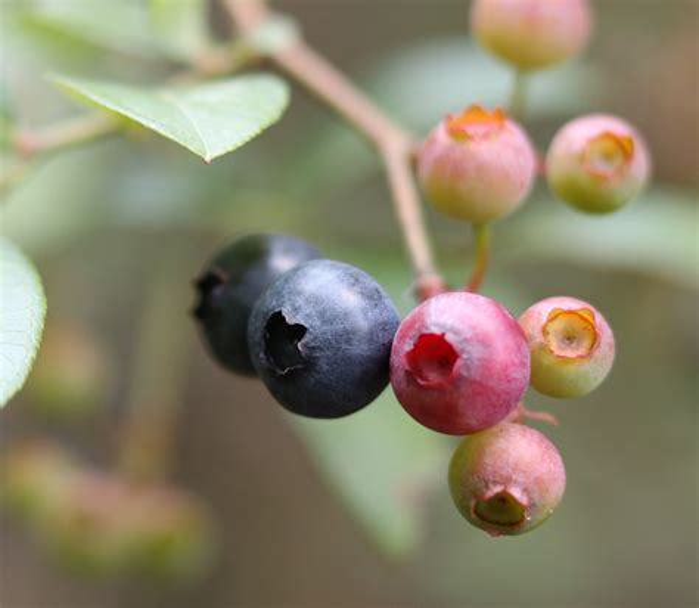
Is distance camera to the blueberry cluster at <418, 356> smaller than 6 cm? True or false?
False
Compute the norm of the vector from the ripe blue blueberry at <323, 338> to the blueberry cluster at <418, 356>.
0.9 cm
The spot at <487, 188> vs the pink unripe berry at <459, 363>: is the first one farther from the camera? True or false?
True
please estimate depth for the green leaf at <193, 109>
14.3 cm
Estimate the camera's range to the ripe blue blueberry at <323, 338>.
13.2 cm
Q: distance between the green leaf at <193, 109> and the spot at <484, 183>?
2.7 cm
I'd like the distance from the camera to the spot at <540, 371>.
13.6 cm
